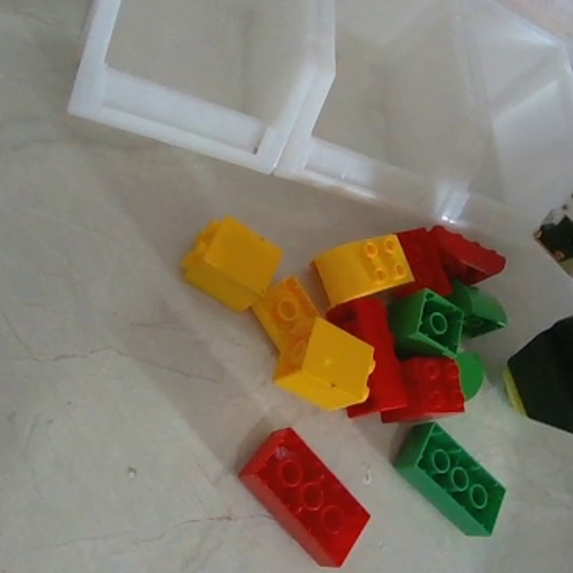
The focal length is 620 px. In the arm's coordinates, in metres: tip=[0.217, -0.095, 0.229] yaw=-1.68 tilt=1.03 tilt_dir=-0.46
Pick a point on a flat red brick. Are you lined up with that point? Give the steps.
Flat red brick: pixel (305, 494)
Spot straight below the gripper: (27, 526)
Error right in the picture ≈ 0.126 m
Error up in the picture ≈ 0.016 m
Picture right, in the arm's axes = (cos(yaw), sin(yaw)) = (cos(-1.68), sin(-1.68)) = (-0.109, -0.994)
Picture up, in the arm's axes = (-sin(yaw), cos(yaw)) = (0.994, -0.109)
Move = error right × picture right + error up × picture up = 0.126 × (-0.109, -0.994) + 0.016 × (0.994, -0.109) = (0.002, -0.127) m
Target = tip + move = (0.217, -0.095) + (0.002, -0.127) = (0.219, -0.222) m
Distance to move = √(0.002² + (-0.127)²) = 0.127 m
Lined up (within 0.02 m)? 0.127 ≥ 0.02, so no
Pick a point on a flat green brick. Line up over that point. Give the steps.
Flat green brick: pixel (450, 478)
Spot straight below the gripper: (27, 526)
Error right in the picture ≈ 0.221 m
Error up in the picture ≈ 0.027 m
Picture right, in the arm's axes = (cos(yaw), sin(yaw)) = (cos(-1.68), sin(-1.68)) = (-0.109, -0.994)
Picture up, in the arm's axes = (-sin(yaw), cos(yaw)) = (0.994, -0.109)
Move = error right × picture right + error up × picture up = 0.221 × (-0.109, -0.994) + 0.027 × (0.994, -0.109) = (0.003, -0.223) m
Target = tip + move = (0.217, -0.095) + (0.003, -0.223) = (0.220, -0.318) m
Distance to move = √(0.003² + (-0.223)²) = 0.223 m
Already lined up (within 0.02 m)? 0.223 ≥ 0.02, so no
